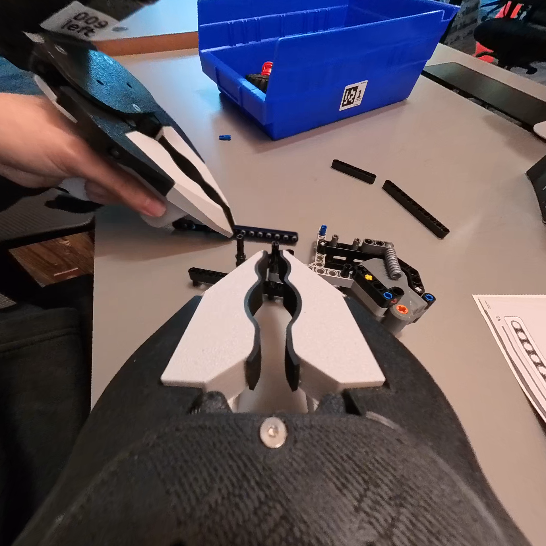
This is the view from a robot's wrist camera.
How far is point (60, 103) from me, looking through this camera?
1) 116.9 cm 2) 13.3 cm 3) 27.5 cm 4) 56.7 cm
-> 2
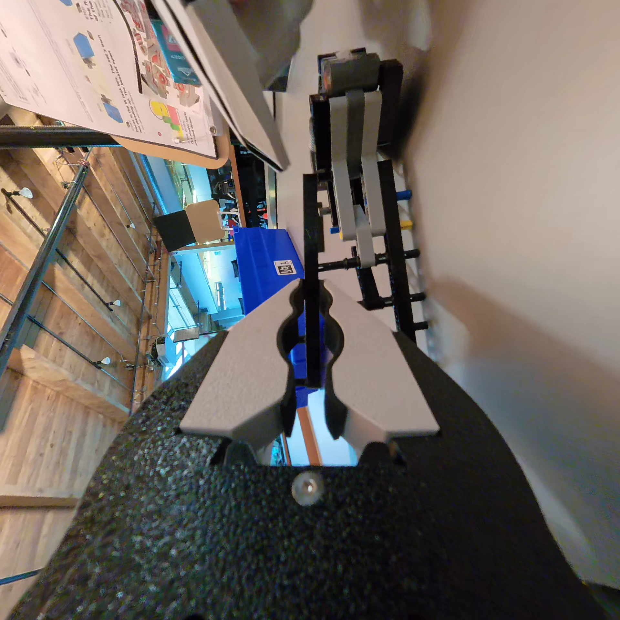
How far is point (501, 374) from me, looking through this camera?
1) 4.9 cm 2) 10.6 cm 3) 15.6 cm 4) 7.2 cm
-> 2
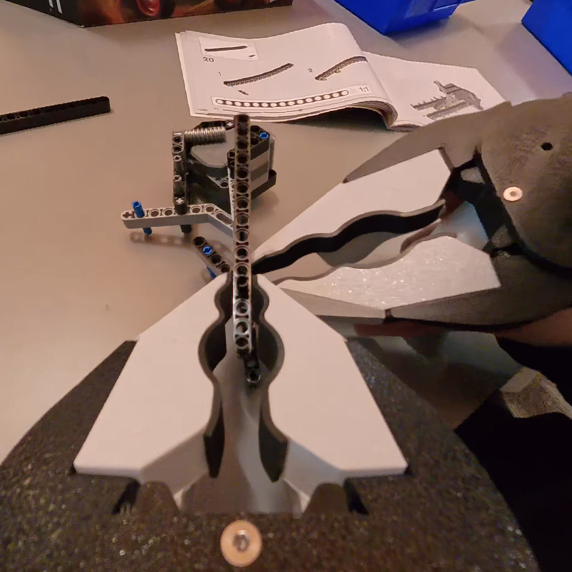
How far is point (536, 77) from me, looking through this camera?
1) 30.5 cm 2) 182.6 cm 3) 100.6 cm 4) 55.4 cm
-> 4
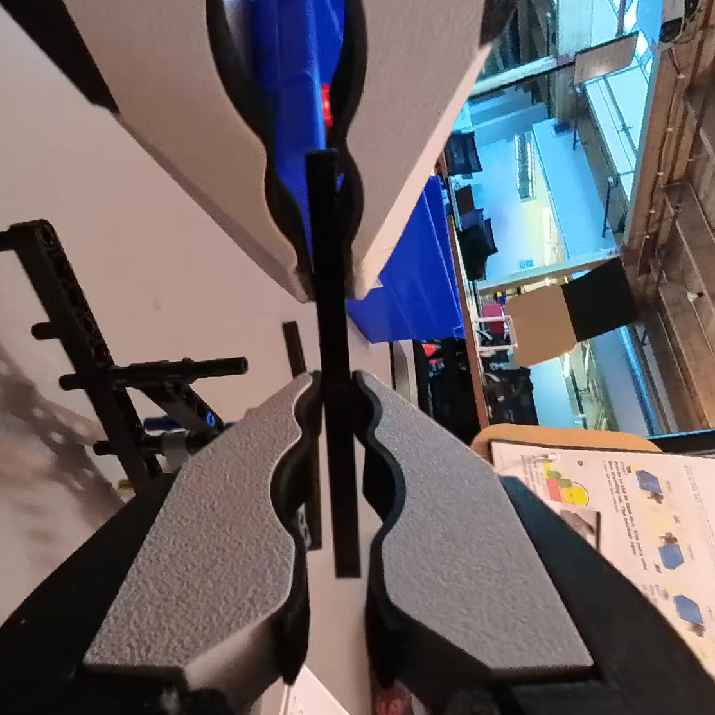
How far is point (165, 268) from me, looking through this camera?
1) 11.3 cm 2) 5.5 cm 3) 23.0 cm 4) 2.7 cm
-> 3
